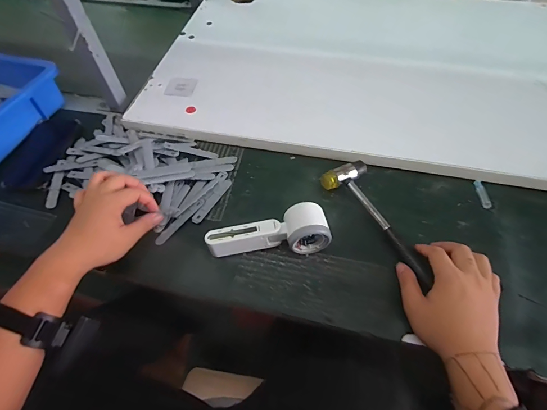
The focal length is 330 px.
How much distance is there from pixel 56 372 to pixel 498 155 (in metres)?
0.777

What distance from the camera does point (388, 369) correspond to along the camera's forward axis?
477 mm

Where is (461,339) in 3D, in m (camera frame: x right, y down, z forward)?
(0.204, 0.147, 0.358)

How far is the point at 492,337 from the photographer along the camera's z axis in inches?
14.51

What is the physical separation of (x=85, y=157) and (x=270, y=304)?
415mm

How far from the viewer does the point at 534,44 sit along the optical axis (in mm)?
741

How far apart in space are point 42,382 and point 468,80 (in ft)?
2.958

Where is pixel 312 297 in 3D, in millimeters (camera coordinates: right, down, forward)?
(52, 123, 438)

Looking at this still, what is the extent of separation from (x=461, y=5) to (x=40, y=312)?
105.4 cm

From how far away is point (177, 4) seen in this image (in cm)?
95.7

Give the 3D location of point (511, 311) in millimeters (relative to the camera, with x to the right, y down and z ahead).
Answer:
(308, 139, 425)

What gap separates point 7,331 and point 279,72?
0.667m

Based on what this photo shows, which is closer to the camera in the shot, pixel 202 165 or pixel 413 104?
pixel 202 165

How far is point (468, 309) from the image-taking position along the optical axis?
1.203 feet

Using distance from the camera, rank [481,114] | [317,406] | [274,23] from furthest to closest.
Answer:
[274,23]
[481,114]
[317,406]

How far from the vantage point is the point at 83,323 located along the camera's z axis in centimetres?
41.6

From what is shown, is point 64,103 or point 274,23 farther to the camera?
point 274,23

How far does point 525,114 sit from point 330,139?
0.377 metres

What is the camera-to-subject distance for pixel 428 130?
2.257ft

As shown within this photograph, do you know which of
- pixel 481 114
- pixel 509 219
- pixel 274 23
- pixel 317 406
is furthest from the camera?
pixel 274 23

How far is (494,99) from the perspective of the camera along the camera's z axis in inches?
26.49

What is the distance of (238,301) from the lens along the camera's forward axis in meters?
0.430

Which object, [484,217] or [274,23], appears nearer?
[484,217]
